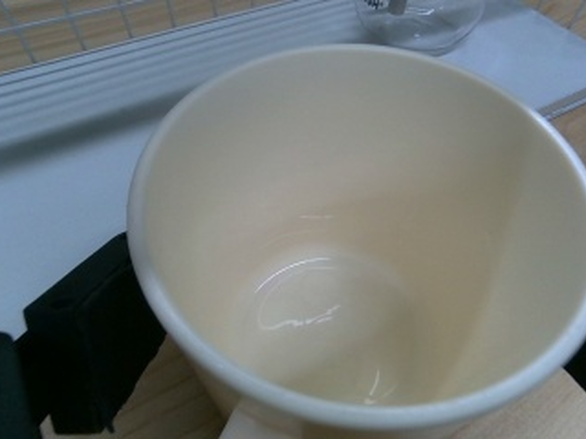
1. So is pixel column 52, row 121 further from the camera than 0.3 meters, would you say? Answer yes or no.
No
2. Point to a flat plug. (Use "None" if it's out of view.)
None
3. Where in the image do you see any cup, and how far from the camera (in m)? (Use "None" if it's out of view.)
column 374, row 227, 0.130 meters
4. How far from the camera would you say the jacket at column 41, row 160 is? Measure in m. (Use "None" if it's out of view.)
None
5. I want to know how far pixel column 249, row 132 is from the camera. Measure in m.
0.096 meters
